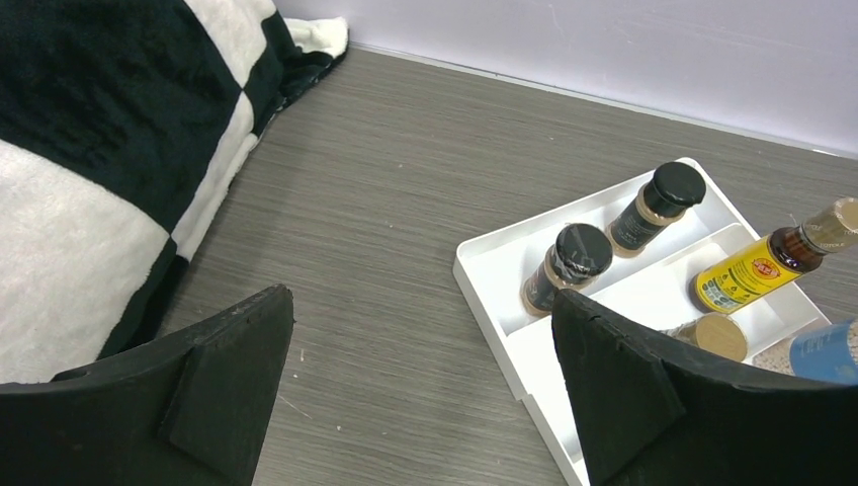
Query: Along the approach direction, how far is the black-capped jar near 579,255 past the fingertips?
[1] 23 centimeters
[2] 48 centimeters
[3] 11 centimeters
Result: 3
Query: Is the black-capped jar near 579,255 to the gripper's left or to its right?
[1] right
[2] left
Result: 1
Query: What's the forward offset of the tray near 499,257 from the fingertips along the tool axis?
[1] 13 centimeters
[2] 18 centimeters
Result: 2
